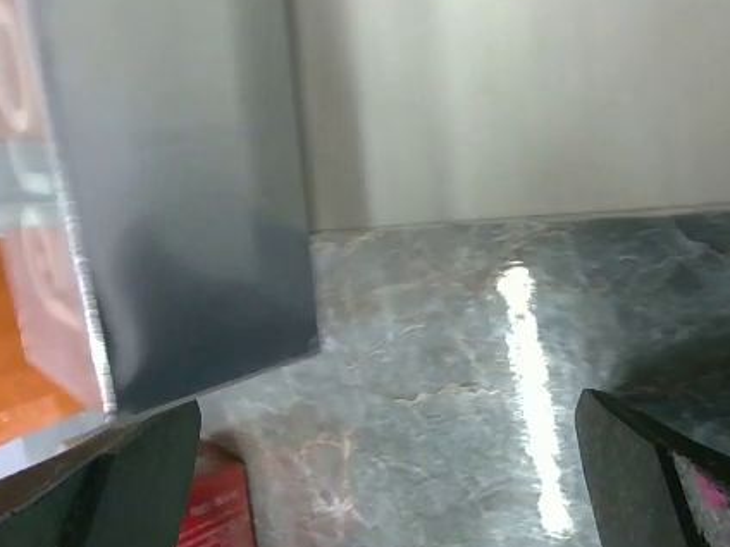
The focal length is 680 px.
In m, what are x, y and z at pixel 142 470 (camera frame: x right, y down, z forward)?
(-0.038, 0.034, 0.115)

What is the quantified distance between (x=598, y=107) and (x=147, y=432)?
92 mm

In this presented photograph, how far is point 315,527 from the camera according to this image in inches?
10.57

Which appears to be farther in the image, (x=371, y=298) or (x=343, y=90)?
(x=371, y=298)

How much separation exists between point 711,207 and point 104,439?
0.322ft

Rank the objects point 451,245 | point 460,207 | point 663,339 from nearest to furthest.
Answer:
point 460,207, point 663,339, point 451,245

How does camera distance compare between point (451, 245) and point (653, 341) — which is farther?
point (451, 245)

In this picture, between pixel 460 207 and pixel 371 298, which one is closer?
pixel 460 207

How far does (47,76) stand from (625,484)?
0.109 meters

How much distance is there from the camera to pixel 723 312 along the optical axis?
4.92 inches

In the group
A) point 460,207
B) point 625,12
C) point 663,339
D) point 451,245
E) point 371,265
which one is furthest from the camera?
point 371,265

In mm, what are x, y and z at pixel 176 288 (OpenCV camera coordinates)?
(-27, 2, 99)

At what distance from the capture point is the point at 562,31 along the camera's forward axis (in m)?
0.070

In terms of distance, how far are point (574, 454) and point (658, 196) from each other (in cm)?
10.9

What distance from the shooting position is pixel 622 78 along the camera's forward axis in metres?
0.066

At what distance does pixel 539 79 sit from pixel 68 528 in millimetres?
82

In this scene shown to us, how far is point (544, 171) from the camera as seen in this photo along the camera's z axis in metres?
0.075

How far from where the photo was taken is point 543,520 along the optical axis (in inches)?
6.76

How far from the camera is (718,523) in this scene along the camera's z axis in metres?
0.082

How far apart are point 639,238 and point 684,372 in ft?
0.095

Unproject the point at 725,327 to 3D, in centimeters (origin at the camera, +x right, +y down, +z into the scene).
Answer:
(6.9, 1.0, 12.5)

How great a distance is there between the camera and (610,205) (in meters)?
0.070

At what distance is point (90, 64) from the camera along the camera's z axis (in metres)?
0.089
